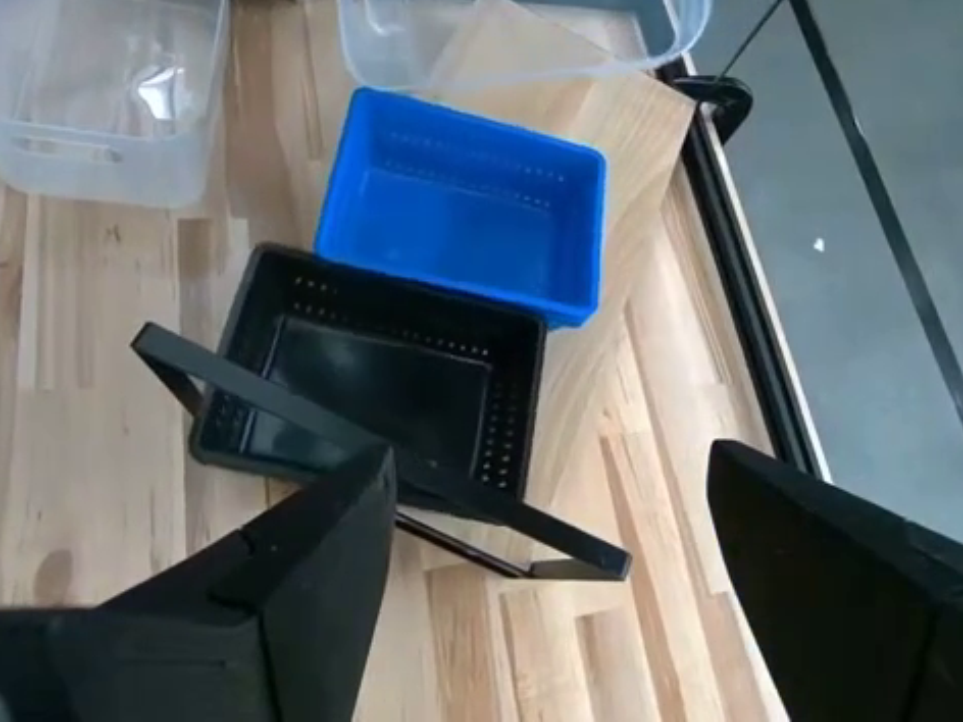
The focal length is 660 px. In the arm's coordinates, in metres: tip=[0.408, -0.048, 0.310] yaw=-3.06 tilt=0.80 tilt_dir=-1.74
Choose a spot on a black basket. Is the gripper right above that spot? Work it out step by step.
Black basket: at (404, 353)
Where the gripper would land: (383, 596)
Offset right in the picture ≈ -0.001 m
Offset up in the picture ≈ 0.137 m
Picture right, in the arm's axes = (cos(yaw), sin(yaw)) = (cos(-3.06), sin(-3.06)) = (-0.997, -0.082)
Picture up, in the arm's axes = (-sin(yaw), cos(yaw)) = (0.082, -0.997)
Move = offset right × picture right + offset up × picture up = -0.001 × (-0.997, -0.082) + 0.137 × (0.082, -0.997) = (0.012, -0.137) m
Target = tip + move = (0.408, -0.048) + (0.012, -0.137) = (0.420, -0.185) m
Distance to move = √(0.012² + (-0.137)²) = 0.138 m
Lined up (within 0.02 m)? 0.138 ≥ 0.02, so no
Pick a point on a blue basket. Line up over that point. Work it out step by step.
Blue basket: at (468, 194)
Where the gripper would land: (383, 596)
Offset right in the picture ≈ 0.032 m
Offset up in the picture ≈ 0.249 m
Picture right, in the arm's axes = (cos(yaw), sin(yaw)) = (cos(-3.06), sin(-3.06)) = (-0.997, -0.082)
Picture up, in the arm's axes = (-sin(yaw), cos(yaw)) = (0.082, -0.997)
Move = offset right × picture right + offset up × picture up = 0.032 × (-0.997, -0.082) + 0.249 × (0.082, -0.997) = (-0.011, -0.251) m
Target = tip + move = (0.408, -0.048) + (-0.011, -0.251) = (0.397, -0.299) m
Distance to move = √((-0.011)² + (-0.251)²) = 0.251 m
Lined up to begin with (within 0.02 m)? 0.251 ≥ 0.02, so no
